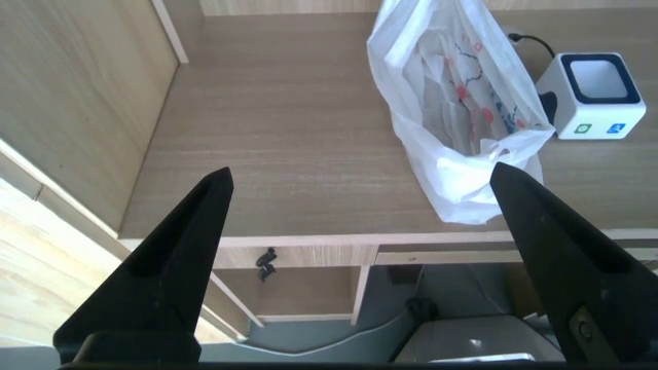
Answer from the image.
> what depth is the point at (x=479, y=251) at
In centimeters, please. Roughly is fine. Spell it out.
Fifty centimetres.
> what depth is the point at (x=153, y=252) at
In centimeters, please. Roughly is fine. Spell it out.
Nine centimetres.
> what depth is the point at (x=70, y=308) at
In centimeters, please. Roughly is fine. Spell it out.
Sixty centimetres.
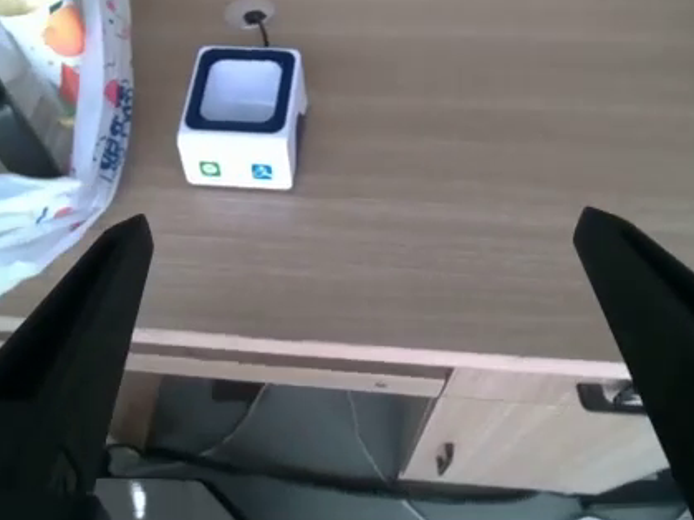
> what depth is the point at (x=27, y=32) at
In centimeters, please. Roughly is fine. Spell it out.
Forty-three centimetres.
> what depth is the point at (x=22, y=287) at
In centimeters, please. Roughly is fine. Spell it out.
Forty-two centimetres.
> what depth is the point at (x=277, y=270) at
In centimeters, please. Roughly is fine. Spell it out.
Forty-three centimetres.
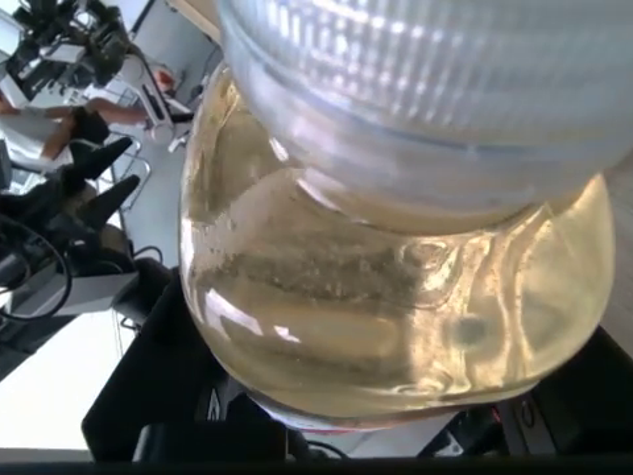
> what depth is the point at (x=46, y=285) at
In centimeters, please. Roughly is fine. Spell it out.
Fifty-one centimetres.
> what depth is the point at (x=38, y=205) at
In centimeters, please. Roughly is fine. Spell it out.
Fifty centimetres.
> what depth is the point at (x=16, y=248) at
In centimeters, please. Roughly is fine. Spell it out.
Forty-nine centimetres.
